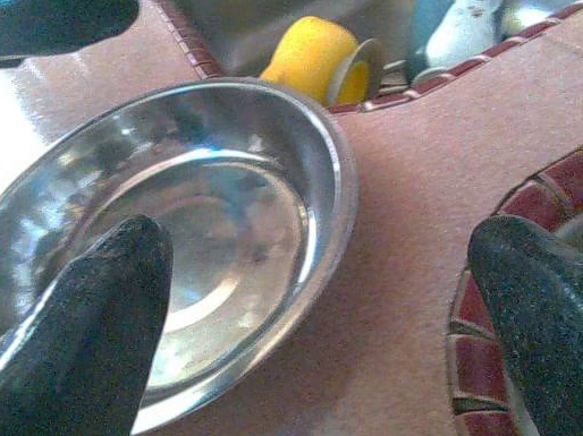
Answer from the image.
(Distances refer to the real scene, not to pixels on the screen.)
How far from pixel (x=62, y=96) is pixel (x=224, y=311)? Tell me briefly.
Roughly 20.2 cm in a straight line.

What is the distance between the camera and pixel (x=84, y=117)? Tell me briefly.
Estimated at 25.8 cm.

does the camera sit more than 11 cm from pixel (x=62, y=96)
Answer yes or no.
yes

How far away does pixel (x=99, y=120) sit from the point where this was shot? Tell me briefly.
19.9 cm from the camera.

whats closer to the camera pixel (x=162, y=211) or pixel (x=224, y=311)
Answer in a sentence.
I'd say pixel (x=224, y=311).

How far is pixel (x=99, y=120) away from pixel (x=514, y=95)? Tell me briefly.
About 17.8 cm apart.

